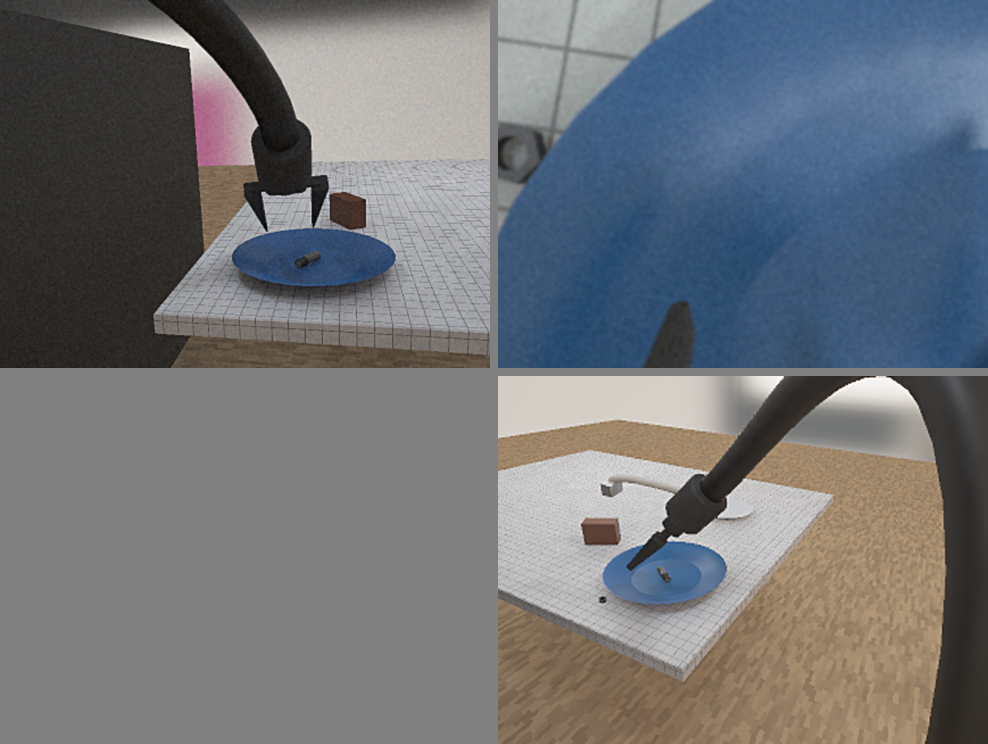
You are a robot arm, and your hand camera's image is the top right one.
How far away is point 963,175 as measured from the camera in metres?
0.18

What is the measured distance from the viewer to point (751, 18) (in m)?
0.17

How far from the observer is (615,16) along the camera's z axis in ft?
0.62

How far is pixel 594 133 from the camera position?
0.549ft

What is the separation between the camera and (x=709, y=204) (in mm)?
179

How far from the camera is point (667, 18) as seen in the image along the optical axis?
18.9cm

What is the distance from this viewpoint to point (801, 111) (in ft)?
0.58

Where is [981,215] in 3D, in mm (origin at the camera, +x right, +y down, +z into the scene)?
(59, 8, 180)

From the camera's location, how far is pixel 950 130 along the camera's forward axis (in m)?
0.18

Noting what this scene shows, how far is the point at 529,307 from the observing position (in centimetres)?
17.2
